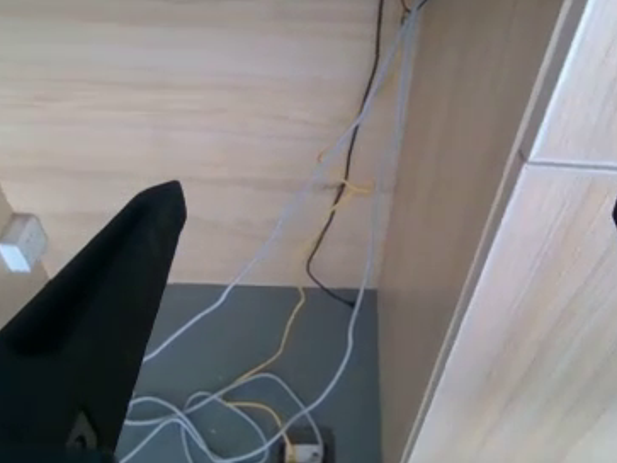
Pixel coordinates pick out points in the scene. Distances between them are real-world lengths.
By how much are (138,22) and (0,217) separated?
0.50 metres

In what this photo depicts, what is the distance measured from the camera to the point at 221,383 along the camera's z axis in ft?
3.81

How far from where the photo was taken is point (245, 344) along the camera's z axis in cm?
121.2

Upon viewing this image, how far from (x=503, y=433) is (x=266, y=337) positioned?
24.23 inches

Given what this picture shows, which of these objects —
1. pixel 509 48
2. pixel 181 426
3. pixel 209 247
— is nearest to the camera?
pixel 509 48

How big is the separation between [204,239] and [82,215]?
240mm

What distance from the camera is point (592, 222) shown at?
0.41 metres

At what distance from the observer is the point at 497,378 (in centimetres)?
60.2

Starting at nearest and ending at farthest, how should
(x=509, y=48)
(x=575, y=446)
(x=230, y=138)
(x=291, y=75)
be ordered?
(x=509, y=48), (x=575, y=446), (x=291, y=75), (x=230, y=138)

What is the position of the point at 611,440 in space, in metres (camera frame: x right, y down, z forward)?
(0.389, 0.268, 0.697)

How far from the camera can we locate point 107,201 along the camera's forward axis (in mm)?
1153

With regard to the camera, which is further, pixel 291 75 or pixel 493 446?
pixel 291 75

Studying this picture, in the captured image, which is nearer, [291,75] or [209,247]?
[291,75]

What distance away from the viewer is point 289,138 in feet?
3.29

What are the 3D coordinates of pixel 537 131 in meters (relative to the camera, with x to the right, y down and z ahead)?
(0.150, -0.063, 0.357)

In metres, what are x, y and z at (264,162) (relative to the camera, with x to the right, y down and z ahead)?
(-0.073, -0.120, 1.044)

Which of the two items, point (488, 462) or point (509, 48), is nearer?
point (509, 48)

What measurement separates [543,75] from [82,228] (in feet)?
3.48

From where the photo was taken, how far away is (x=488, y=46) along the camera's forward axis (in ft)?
1.53

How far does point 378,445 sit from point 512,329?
635mm

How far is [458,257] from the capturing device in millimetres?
527

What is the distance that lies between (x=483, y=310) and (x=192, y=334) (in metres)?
0.84

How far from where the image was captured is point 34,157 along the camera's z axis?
42.38 inches
